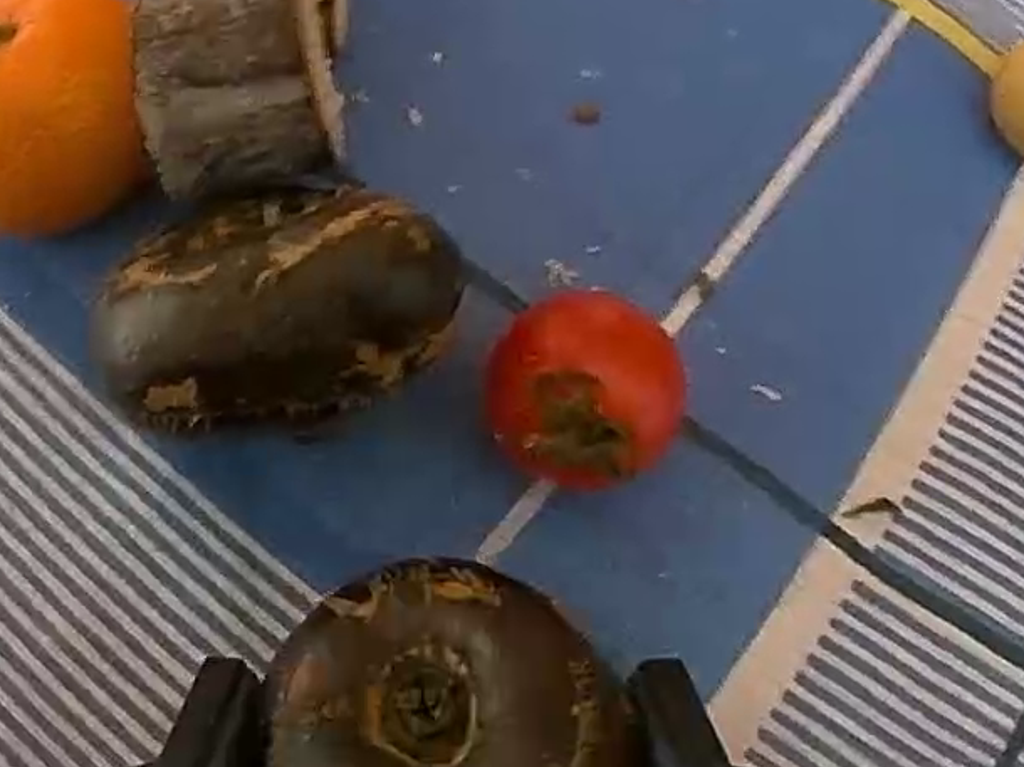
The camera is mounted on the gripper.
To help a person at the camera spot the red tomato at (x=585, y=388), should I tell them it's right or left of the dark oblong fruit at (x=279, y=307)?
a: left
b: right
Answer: b
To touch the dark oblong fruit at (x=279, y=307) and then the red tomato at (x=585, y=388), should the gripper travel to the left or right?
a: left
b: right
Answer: b
